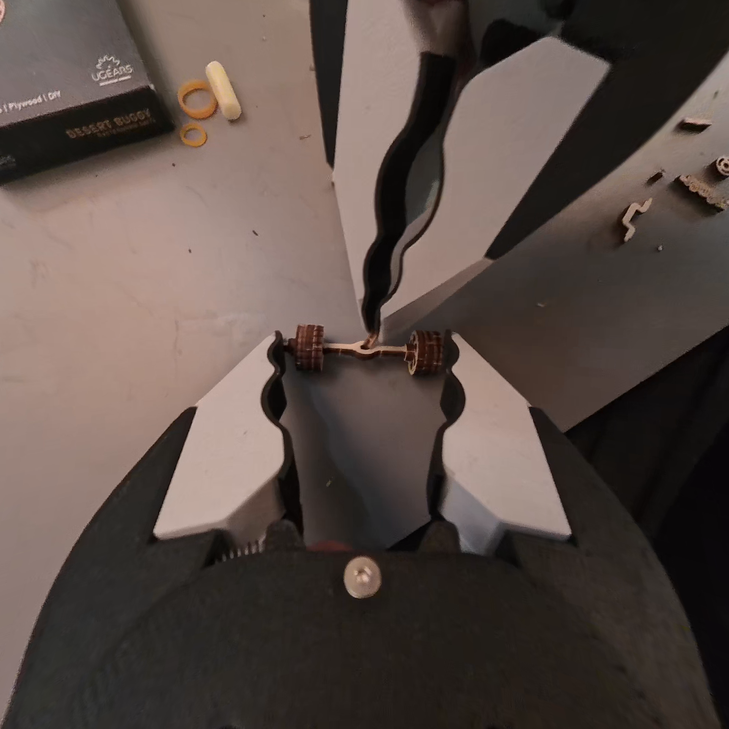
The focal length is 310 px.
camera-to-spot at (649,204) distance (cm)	18.2
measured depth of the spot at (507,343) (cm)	16.3
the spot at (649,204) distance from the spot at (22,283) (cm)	34.0
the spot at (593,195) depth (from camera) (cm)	17.9
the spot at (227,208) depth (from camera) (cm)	16.0
